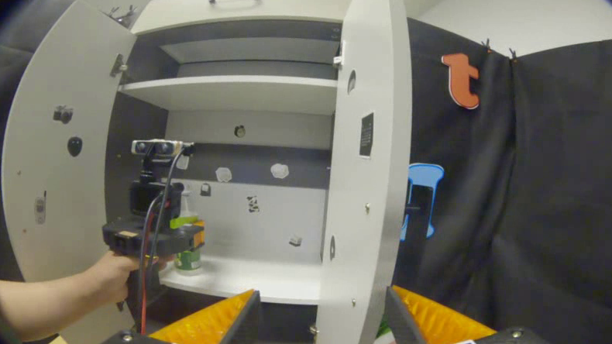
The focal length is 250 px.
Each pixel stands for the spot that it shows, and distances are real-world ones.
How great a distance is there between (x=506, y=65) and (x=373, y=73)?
3.832 ft

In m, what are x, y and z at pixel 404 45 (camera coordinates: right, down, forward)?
(0.076, -0.117, 0.164)

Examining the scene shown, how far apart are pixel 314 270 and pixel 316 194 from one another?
0.248 metres

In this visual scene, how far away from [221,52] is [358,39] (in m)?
0.496

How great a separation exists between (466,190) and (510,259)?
0.412m

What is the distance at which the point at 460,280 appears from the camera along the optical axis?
2.749 feet

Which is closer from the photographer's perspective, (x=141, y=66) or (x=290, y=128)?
(x=141, y=66)

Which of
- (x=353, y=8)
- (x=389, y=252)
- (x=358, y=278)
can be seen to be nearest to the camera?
(x=389, y=252)

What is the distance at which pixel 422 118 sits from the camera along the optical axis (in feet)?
2.568

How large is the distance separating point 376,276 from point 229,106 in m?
0.627

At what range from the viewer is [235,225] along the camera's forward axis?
28.36 inches

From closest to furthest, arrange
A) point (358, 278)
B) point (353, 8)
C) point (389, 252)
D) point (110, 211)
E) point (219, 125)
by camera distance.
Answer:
point (389, 252) < point (358, 278) < point (353, 8) < point (110, 211) < point (219, 125)

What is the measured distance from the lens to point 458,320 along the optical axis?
0.082 meters

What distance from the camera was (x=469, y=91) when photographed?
0.791 m

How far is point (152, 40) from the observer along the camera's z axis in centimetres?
46.9

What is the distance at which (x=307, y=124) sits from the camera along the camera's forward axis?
0.727 m

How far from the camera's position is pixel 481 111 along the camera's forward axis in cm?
79.5

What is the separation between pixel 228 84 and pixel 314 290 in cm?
53.2

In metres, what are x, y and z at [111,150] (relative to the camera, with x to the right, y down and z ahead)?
(-0.437, -0.064, 0.429)

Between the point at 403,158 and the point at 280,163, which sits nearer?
the point at 403,158

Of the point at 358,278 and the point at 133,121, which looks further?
the point at 133,121

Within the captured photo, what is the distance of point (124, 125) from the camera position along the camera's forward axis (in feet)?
1.538

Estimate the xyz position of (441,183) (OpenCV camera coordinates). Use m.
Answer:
(0.490, 0.039, 0.805)
